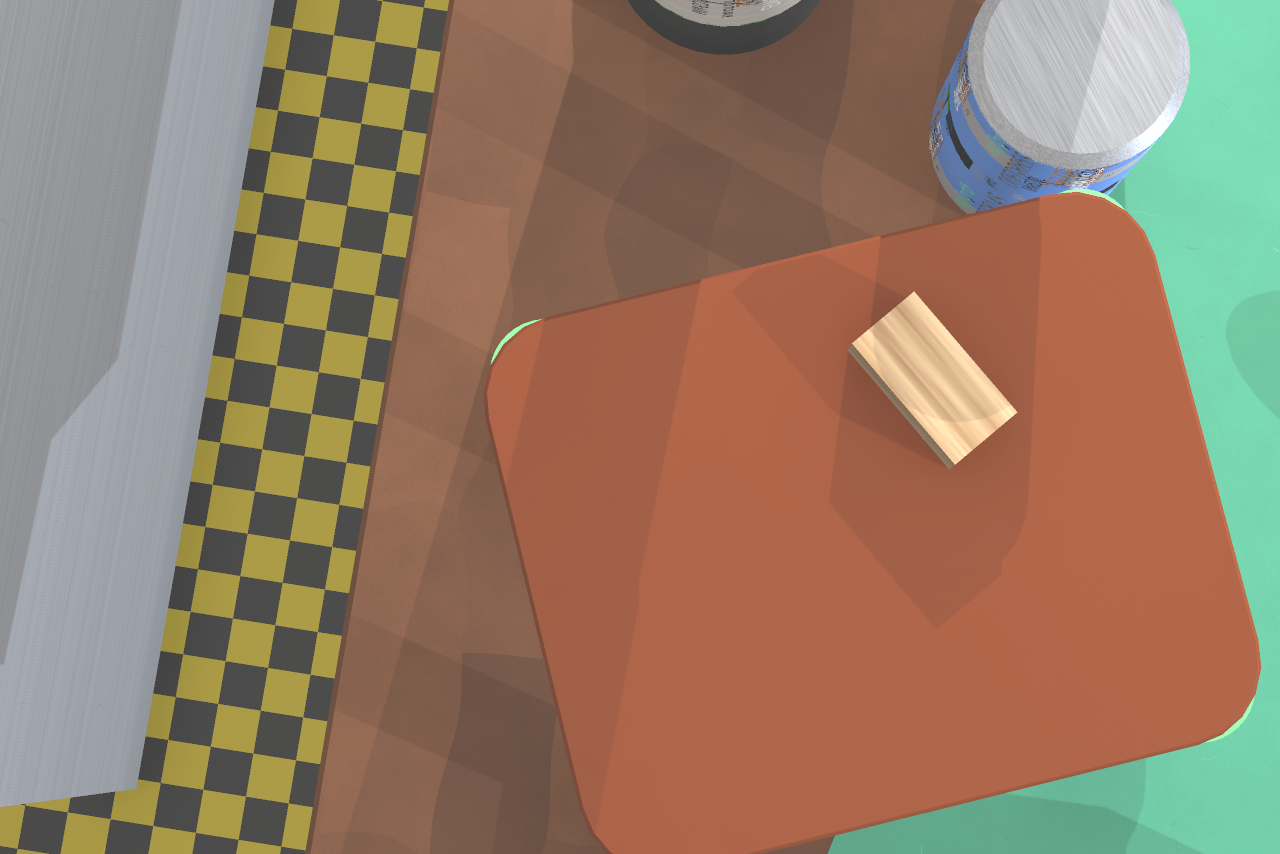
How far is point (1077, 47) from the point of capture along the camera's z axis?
84.3cm

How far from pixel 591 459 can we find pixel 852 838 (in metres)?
0.247

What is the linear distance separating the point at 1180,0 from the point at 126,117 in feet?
2.018

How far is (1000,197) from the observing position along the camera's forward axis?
909mm

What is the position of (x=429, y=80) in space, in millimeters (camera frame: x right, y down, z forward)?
(-131, -216, 1778)

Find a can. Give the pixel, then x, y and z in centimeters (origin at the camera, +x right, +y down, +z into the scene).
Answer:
(1056, 97), at (12.3, -9.7, 84.1)

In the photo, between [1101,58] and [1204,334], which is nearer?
[1101,58]

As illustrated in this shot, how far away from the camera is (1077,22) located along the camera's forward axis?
2.767 ft

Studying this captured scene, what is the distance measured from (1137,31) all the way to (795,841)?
0.271m

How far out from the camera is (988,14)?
0.845 m

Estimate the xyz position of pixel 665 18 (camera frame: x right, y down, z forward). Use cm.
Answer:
(0.8, -13.5, 94.1)

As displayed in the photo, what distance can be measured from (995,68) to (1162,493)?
0.160 m

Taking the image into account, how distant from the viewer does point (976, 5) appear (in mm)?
970

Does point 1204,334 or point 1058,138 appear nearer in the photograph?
point 1058,138

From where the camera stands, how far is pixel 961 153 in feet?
2.960

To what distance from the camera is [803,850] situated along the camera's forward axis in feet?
3.085

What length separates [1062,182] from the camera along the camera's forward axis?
0.863 metres

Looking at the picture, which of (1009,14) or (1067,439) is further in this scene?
(1009,14)
